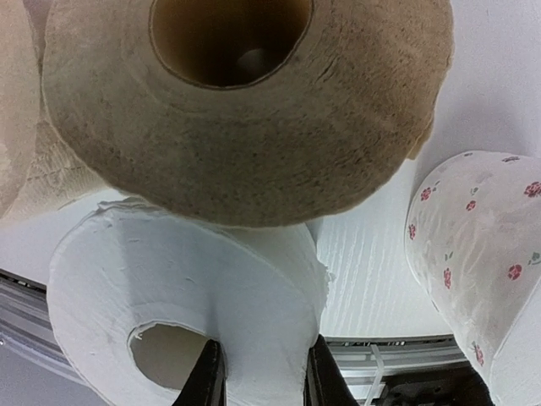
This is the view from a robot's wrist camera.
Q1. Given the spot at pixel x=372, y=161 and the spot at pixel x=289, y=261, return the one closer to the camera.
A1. the spot at pixel x=372, y=161

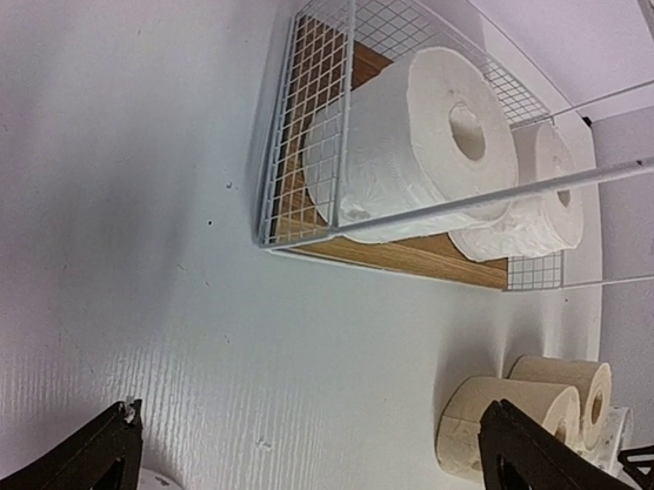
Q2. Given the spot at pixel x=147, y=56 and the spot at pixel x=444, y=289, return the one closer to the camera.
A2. the spot at pixel x=147, y=56

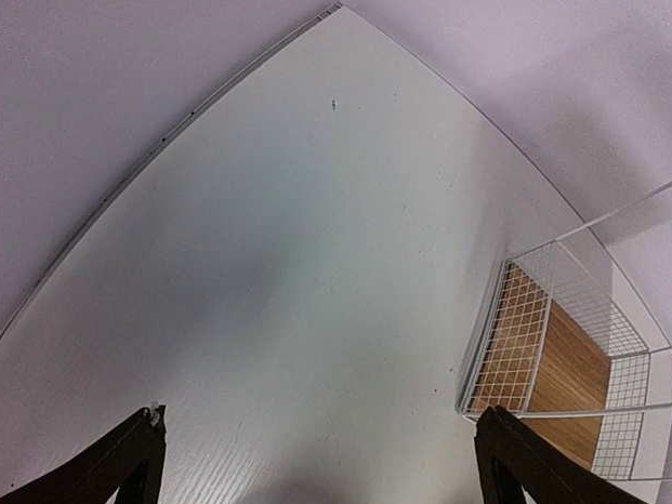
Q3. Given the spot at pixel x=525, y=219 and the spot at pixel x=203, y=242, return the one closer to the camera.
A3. the spot at pixel x=203, y=242

